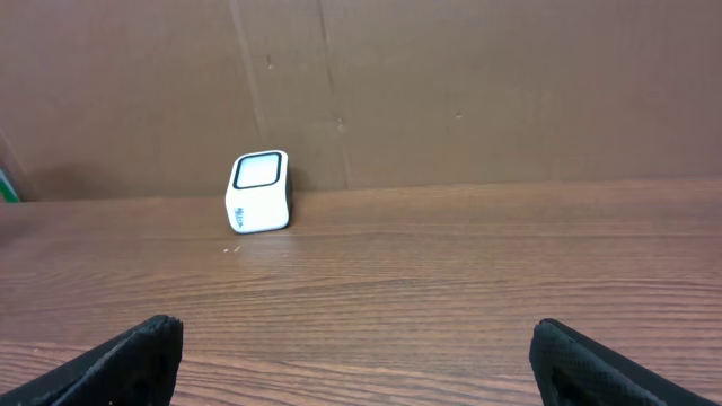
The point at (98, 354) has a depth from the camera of 6.9cm.
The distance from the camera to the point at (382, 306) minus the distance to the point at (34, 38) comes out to -31.0cm.
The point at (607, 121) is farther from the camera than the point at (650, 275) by 16.4cm.
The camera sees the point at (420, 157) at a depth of 60.7cm.
